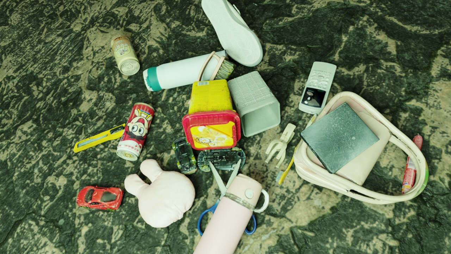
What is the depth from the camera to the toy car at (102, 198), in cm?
70.4
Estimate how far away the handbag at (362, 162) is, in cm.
64.0
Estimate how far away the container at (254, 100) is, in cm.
74.0
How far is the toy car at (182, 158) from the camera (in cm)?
72.2
